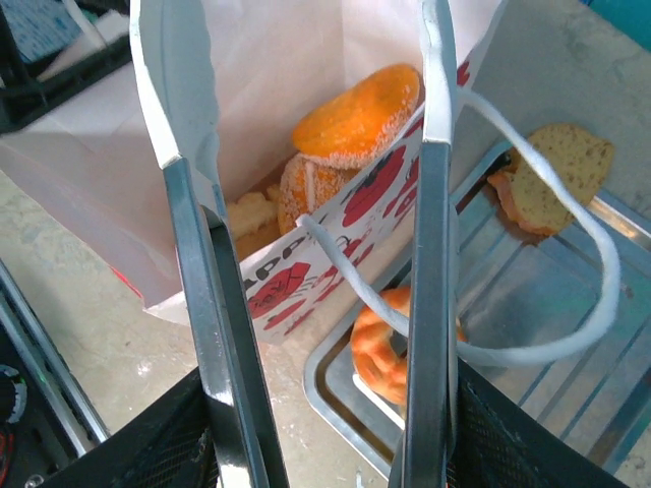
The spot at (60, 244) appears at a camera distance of 43.1 cm.
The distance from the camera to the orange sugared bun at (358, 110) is 27.0 cm.
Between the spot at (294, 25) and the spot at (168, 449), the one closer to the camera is the spot at (168, 449).
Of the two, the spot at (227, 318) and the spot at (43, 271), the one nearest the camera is the spot at (227, 318).
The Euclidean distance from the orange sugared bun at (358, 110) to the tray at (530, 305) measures 26.1 cm.
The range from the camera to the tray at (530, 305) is 38.7 cm.
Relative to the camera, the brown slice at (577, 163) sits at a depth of 38.4 cm.
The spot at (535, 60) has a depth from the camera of 45.7 cm.
